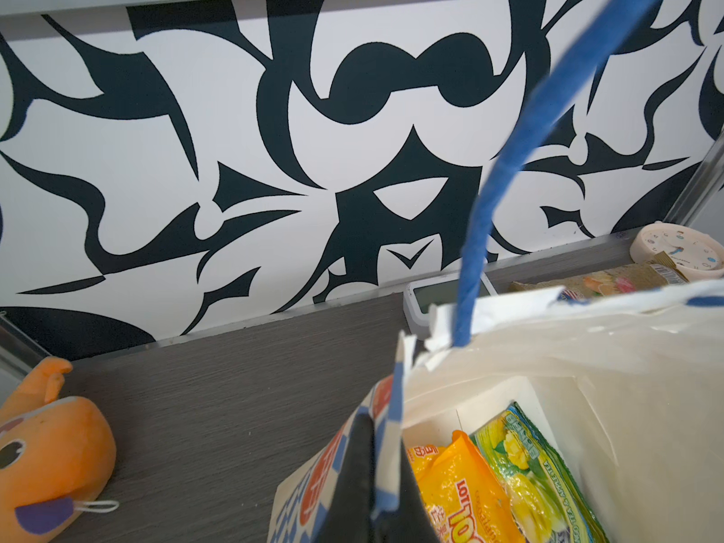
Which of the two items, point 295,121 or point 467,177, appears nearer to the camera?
point 295,121

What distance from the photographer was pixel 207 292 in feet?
1.616

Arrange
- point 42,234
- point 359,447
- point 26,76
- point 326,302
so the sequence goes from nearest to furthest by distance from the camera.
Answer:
point 359,447, point 26,76, point 42,234, point 326,302

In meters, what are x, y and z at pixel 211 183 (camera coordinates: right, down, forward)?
(-0.192, -0.106, 0.391)

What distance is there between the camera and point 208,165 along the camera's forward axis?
0.376m

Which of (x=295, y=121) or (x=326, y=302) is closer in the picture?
(x=295, y=121)

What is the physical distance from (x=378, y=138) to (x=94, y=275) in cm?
43.2

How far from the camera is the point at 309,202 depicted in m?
0.439

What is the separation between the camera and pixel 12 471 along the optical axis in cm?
28.5

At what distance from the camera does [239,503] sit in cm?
33.7

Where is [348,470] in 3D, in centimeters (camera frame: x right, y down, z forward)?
(-0.3, 4.3, 7.1)

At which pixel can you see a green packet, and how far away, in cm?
(534, 474), 26.7 cm

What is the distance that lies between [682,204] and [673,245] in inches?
7.52

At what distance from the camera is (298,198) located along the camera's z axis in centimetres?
43.3

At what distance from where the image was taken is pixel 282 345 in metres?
0.473

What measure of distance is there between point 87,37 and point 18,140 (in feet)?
0.432

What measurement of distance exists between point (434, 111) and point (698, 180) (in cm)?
64.2

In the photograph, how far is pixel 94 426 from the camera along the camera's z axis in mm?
336

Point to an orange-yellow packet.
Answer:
(458, 498)
